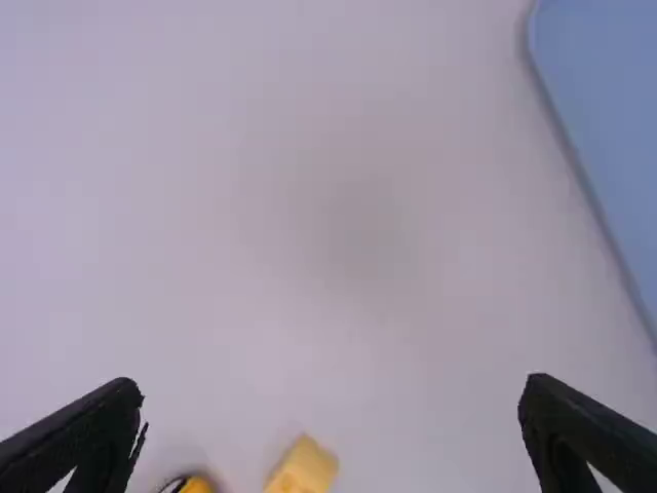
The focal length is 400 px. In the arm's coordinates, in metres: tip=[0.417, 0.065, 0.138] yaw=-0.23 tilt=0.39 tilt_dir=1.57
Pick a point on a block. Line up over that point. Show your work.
Block: at (305, 469)
Spot straight below the gripper: (358, 284)
Error right in the image ≈ -0.036 m
Error up in the image ≈ -0.128 m
Image right, in the arm's axes = (cos(yaw), sin(yaw)) = (cos(-0.23), sin(-0.23)) = (0.974, -0.228)
Image up, in the arm's axes = (-sin(yaw), cos(yaw)) = (0.228, 0.974)
Move = error right × image right + error up × image up = -0.036 × (0.974, -0.228) + (-0.128) × (0.228, 0.974) = (-0.064, -0.116) m
Target = tip + move = (0.417, 0.065) + (-0.064, -0.116) = (0.353, -0.051) m
Distance to move = √((-0.064)² + (-0.116)²) = 0.132 m
Lined up before moving (within 0.02 m)? 0.132 ≥ 0.02, so no
